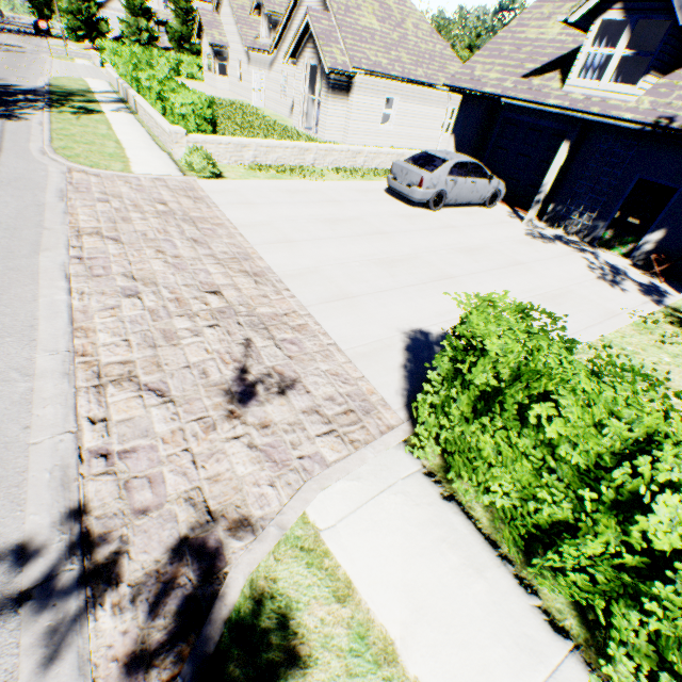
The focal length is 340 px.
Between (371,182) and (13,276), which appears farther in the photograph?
(371,182)

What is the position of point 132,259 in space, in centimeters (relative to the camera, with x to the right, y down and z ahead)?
(-370, -145, 606)

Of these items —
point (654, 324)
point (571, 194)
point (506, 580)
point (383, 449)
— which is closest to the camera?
point (506, 580)

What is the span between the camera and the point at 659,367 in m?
6.23

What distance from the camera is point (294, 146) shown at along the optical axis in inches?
513

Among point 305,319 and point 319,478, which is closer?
point 319,478

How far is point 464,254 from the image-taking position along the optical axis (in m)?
9.02

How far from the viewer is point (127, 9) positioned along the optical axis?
4150cm

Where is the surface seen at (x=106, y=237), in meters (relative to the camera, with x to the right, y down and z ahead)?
(-4.53, -2.00, 6.58)

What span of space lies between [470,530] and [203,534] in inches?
95.5

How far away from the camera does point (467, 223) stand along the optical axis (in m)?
11.2

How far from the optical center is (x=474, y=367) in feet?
9.82

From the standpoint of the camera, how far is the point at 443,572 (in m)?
2.91

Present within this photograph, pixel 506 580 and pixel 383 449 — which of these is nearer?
pixel 506 580

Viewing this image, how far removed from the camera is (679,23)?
793 centimetres

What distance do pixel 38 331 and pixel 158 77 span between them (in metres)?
14.6

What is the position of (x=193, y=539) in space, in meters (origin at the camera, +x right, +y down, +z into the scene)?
(-1.23, 1.66, 2.84)

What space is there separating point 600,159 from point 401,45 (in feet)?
47.8

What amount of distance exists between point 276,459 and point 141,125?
1702 centimetres

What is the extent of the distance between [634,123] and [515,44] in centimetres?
644

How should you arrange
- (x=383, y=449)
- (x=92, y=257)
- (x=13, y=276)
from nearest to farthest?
(x=383, y=449), (x=13, y=276), (x=92, y=257)

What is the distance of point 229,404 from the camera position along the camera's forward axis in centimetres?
397

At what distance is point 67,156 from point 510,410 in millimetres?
13043
